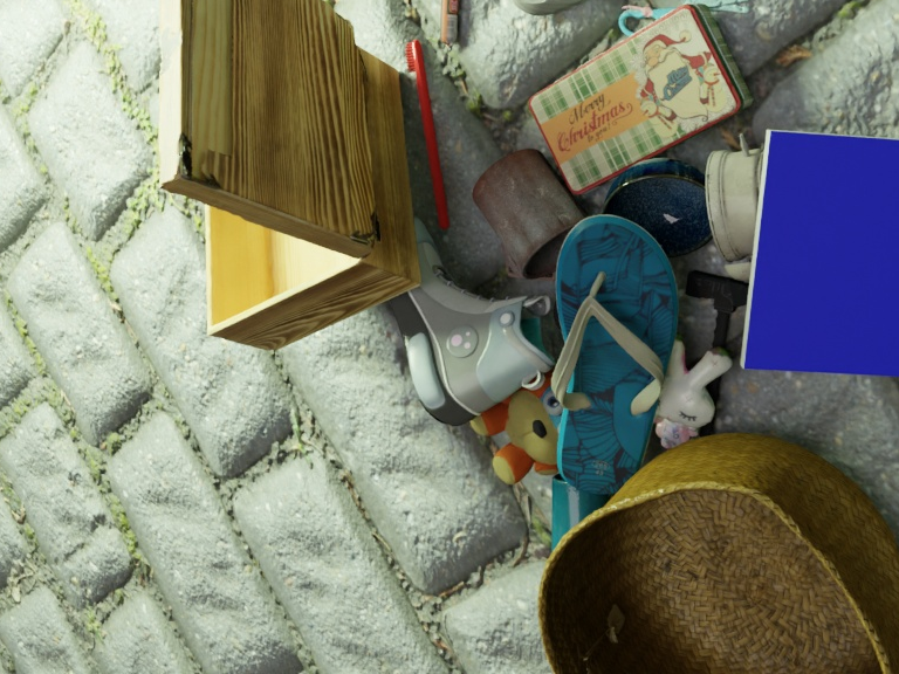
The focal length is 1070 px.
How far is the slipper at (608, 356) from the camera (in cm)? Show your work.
Opposite edges: (618, 217), (610, 495)
Physical size parallel to the image plane ≈ 26.3 cm
Size in the image = √((618 − 610)² + (495 − 217)²) = 278 px
Distance = focal length × physical size ÷ size in the image = 1070 × 26.3 ÷ 278 = 101.2 cm
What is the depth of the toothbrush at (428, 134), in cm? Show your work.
Opposite edges: (412, 39), (443, 230)
Physical size parallel to the image plane ≈ 21.7 cm
Size in the image = √((443 − 412)² + (230 − 39)²) = 193 px
Distance = focal length × physical size ÷ size in the image = 1070 × 21.7 ÷ 193 = 120.3 cm
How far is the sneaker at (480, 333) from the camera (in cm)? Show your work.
Opposite edges: (425, 227), (427, 411)
Physical size parallel to the image plane ≈ 19.6 cm
Size in the image = √((427 − 425)² + (411 − 227)²) = 184 px
Distance = focal length × physical size ÷ size in the image = 1070 × 19.6 ÷ 184 = 114.0 cm
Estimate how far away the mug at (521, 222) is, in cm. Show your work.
Opposite edges: (498, 160), (553, 276)
Physical size parallel to the image plane ≈ 13.3 cm
Size in the image = √((553 − 498)² + (276 − 160)²) = 128 px
Distance = focal length × physical size ÷ size in the image = 1070 × 13.3 ÷ 128 = 111.2 cm
